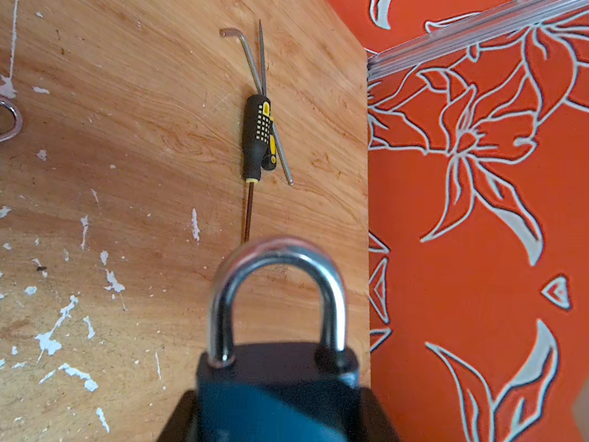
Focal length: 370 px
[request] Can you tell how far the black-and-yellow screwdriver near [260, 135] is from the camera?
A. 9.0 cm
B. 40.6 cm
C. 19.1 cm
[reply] B. 40.6 cm
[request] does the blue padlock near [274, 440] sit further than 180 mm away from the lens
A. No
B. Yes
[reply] A. No
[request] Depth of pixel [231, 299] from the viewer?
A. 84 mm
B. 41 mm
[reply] A. 84 mm
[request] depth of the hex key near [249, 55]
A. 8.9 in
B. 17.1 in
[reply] B. 17.1 in
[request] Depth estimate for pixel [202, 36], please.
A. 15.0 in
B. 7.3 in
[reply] A. 15.0 in
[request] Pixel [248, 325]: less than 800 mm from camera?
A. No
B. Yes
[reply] B. Yes
